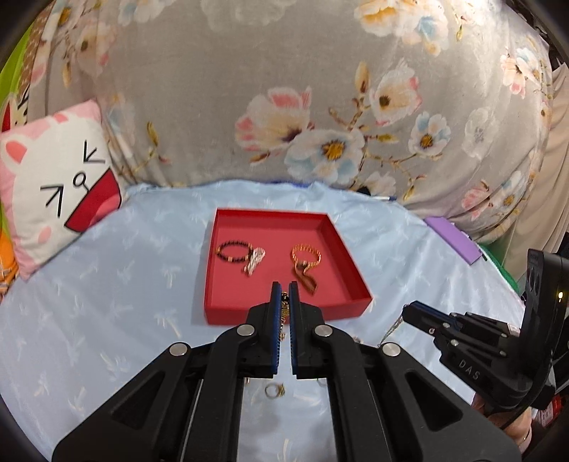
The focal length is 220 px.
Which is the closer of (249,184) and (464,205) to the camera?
(249,184)

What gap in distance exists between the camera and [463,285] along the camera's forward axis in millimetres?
426

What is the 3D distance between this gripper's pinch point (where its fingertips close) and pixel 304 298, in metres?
0.233

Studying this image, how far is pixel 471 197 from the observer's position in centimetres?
62.0

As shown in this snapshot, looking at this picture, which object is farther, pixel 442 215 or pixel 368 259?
pixel 442 215

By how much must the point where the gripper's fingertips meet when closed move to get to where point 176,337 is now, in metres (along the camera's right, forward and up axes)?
(-0.148, 0.116, -0.111)

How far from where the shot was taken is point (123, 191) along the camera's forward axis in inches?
17.91

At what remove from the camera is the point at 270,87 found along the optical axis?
0.416 metres

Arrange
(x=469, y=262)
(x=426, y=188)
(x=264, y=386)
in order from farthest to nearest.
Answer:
(x=426, y=188) → (x=469, y=262) → (x=264, y=386)

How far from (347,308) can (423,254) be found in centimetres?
34.8

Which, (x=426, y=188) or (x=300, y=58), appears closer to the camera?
(x=300, y=58)

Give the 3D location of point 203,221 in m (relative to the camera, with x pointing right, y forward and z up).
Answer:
(-0.178, 0.456, 0.020)

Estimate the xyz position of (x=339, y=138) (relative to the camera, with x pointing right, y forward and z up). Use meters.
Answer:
(0.143, 0.531, 0.243)

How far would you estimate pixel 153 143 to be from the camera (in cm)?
45.9

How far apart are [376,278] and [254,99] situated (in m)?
0.472

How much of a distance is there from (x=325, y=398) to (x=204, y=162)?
22.52 inches

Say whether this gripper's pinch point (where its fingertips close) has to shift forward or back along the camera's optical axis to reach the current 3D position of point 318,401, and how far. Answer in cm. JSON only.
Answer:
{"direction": "forward", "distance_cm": 7.7}

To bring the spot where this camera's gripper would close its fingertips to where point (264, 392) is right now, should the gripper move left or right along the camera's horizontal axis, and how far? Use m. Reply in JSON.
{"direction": "left", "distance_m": 0.024}

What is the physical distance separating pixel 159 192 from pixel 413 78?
744 millimetres

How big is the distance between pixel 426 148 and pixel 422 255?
0.339m

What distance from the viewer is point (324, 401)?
20.7 cm

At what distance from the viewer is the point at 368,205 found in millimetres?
594

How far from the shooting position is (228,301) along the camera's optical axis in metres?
0.318

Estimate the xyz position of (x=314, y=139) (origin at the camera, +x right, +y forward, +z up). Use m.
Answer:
(0.076, 0.530, 0.238)

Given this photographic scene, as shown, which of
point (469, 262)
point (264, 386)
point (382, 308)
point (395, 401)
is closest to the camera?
point (395, 401)

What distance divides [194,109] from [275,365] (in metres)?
0.531

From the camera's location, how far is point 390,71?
1.269 ft
